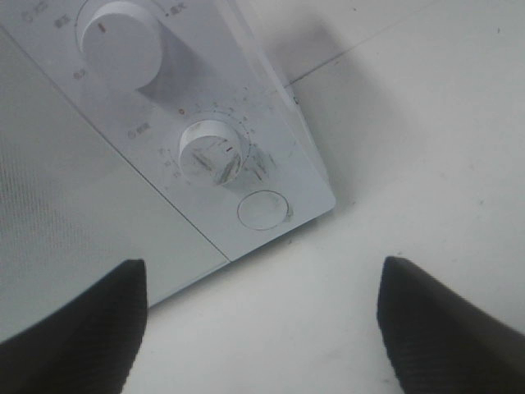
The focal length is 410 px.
Determine the axial distance between the fingertips and the button. Reply in plain English.
15.4 cm forward.
